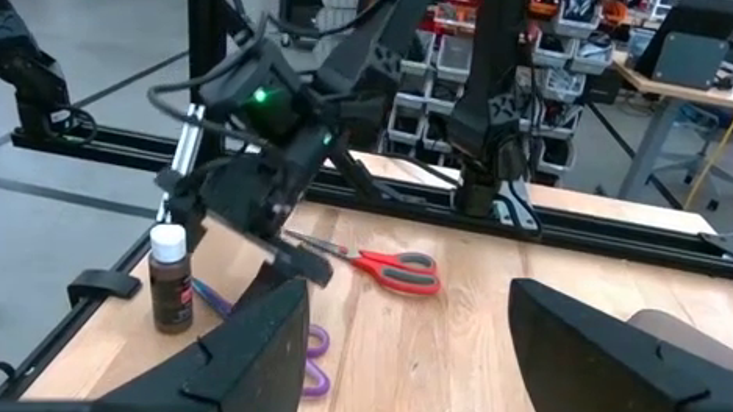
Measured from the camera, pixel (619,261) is 65.6 cm away.
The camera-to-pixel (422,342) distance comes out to 48.1 cm.
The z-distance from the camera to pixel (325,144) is 46.5 cm.
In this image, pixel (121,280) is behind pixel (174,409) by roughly 43.4 cm.
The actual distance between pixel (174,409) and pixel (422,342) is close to 45.0 cm.
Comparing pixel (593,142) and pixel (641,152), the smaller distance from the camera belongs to pixel (641,152).
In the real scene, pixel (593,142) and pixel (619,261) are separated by 300.4 cm, point to point.
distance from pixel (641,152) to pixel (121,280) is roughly 260.3 cm
